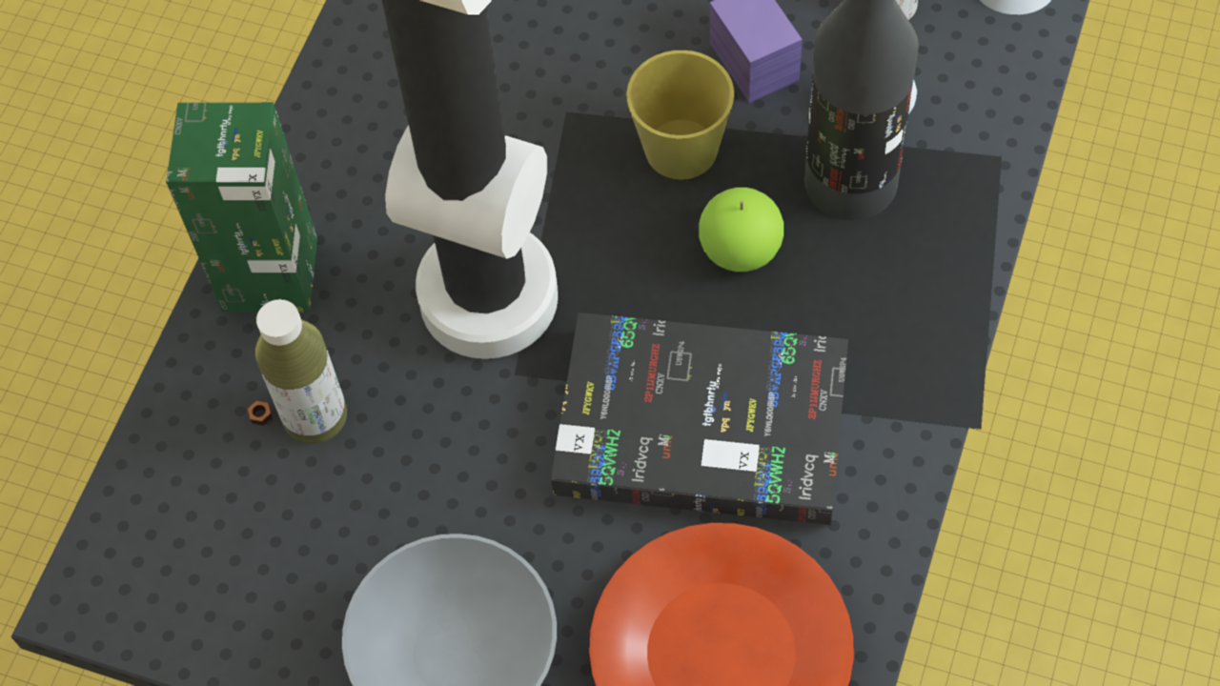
* **the bottle located at (298,374) width across:** 0.05 m
* **line length the box located at (242,204) to the block located at (755,45):** 0.45 m
* **viewer distance to the box located at (242,204):** 1.49 m
* **the block located at (755,45) depth (from camera):** 1.67 m
* **camera range to the bottle located at (298,374):** 1.48 m
